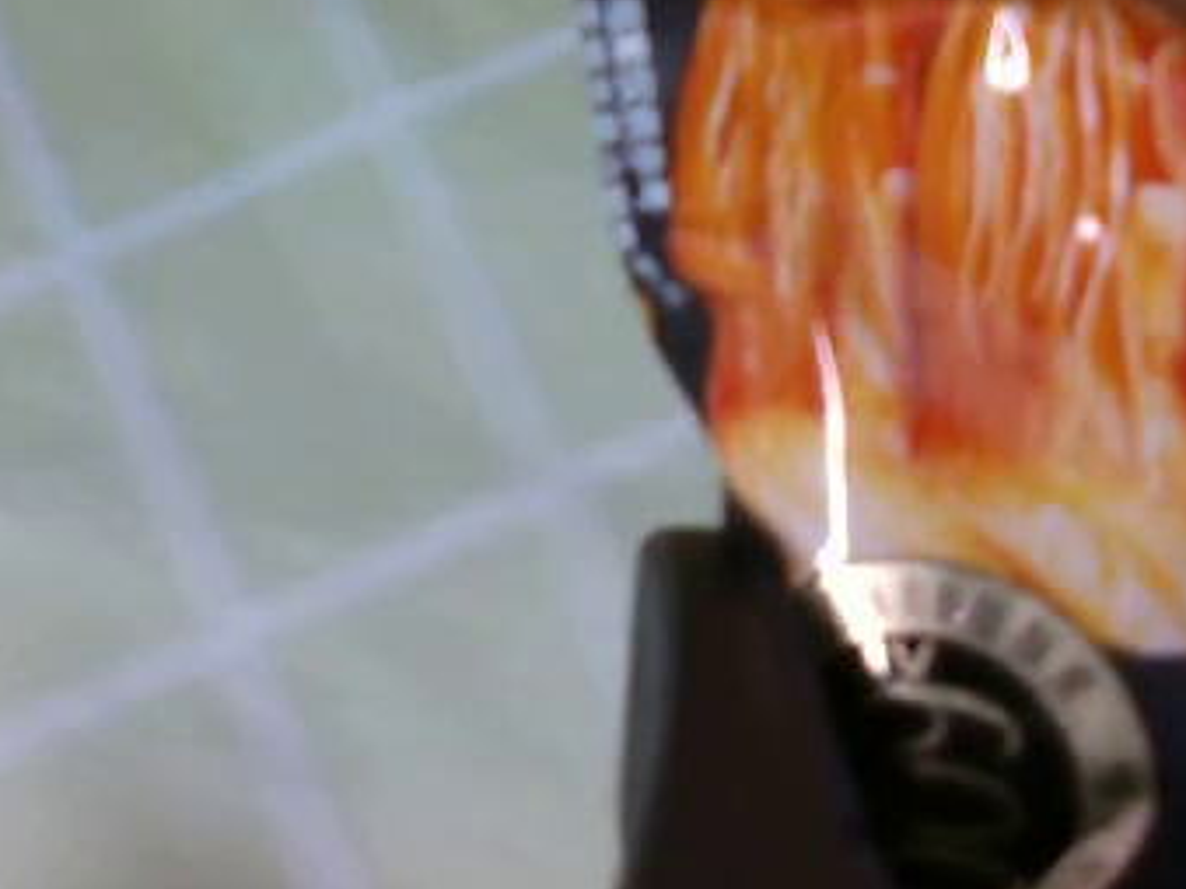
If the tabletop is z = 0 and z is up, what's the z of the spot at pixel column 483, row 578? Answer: 0.0 cm
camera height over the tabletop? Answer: 25.1 cm
